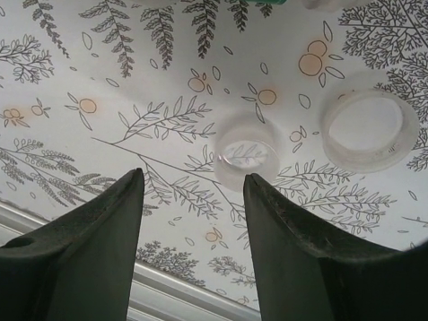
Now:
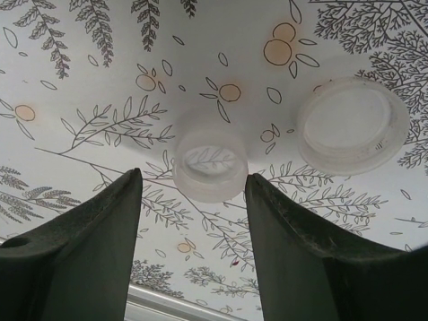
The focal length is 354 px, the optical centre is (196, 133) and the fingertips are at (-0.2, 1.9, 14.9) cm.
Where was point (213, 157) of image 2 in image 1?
[246, 153]
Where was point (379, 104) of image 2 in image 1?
[393, 113]
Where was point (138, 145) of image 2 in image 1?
[182, 139]
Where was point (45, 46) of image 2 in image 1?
[115, 49]
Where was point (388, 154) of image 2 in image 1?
[399, 157]
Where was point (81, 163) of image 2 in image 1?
[130, 153]
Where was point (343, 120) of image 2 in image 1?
[362, 125]
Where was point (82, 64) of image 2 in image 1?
[144, 66]
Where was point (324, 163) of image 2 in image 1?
[343, 163]
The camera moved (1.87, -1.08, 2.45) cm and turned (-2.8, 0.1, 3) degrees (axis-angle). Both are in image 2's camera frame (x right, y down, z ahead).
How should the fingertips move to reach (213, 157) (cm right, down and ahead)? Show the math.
In image 1: (246, 153)
Lens distortion: small
Without the rotation = (246, 153) rotated by (2.8, -0.1, -3) degrees = (246, 133)
Parallax in x = 246 - 213 = 33 px
Pixels from centre = 246 - 196 = 50 px
Depth = (focal length × move right - pixels from centre × move ahead) / parallax = (354 × 1.87 - 50 × 2.45) / 33 = (661.98 - 122.5) / 33 = 539.48 / 33 = 16.3 cm
Right of the camera = (x - centre x) × depth / focal length = (213 - 196) × 16.3 / 354 = 0.8 cm
Down from the camera = (y - centre y) × depth / focal length = (157 - 133) × 16.3 / 354 = 1.1 cm
From the fingertips = (right, down, depth) - fingertips = (0.8, 1.1, 16.3) - (-0.2, 1.9, 14.9) = (1.0, -0.8, 1.4) cm
Between the fingers? maybe
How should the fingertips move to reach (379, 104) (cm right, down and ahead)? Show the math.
In image 1: (393, 113)
Lens distortion: small
Without the rotation = (393, 113) rotated by (2.8, -0.1, -3) degrees = (391, 85)
Parallax in y = 85 - 104 = -19 px
Pixels from centre = 85 - 133 = -48 px
Depth = (focal length × move down - pixels from centre × move ahead) / parallax = (354 × (-1.08) - (-48) × 2.45) / (-19) = (-382.32 - (-117.6)) / (-19) = -264.72 / (-19) = 13.9 cm
Right of the camera = (x - centre x) × depth / focal length = (379 - 196) × 13.9 / 354 = 7.2 cm
Down from the camera = (y - centre y) × depth / focal length = (104 - 133) × 13.9 / 354 = -1.1 cm
From the fingertips = (right, down, depth) - fingertips = (7.2, -1.1, 13.9) - (-0.2, 1.9, 14.9) = (7.4, -3.0, -1.0) cm
Between the fingers? no
